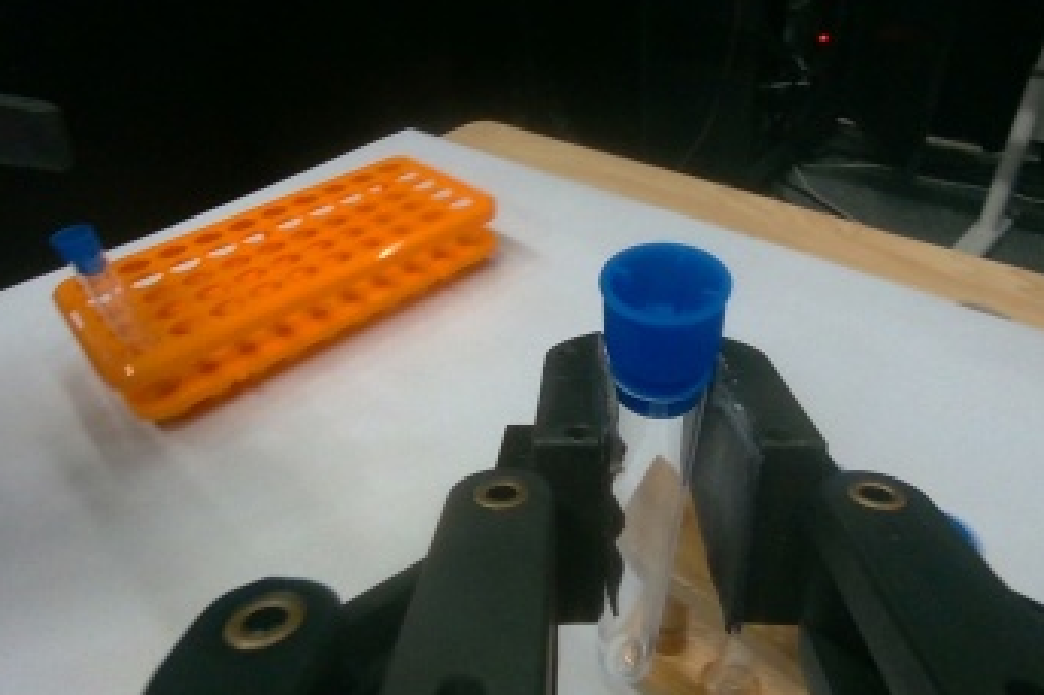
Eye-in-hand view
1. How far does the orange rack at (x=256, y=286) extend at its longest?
~0.240 m
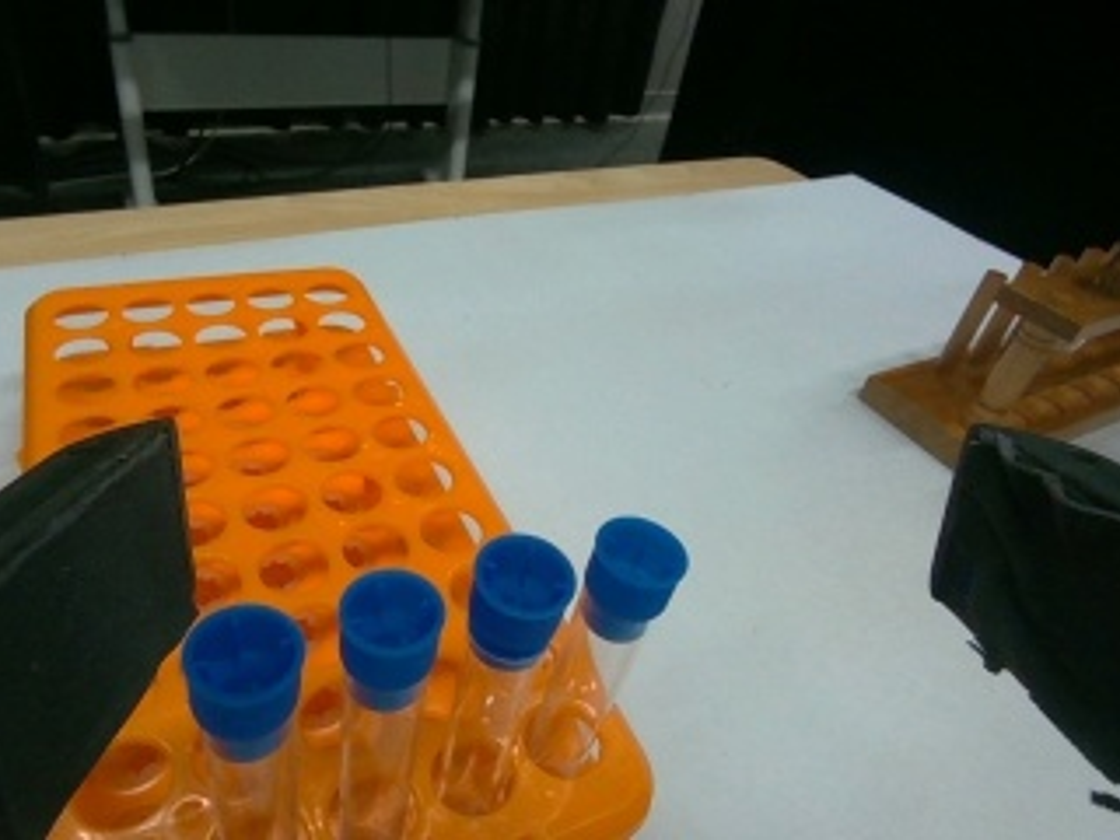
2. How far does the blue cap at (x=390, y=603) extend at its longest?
~0.022 m
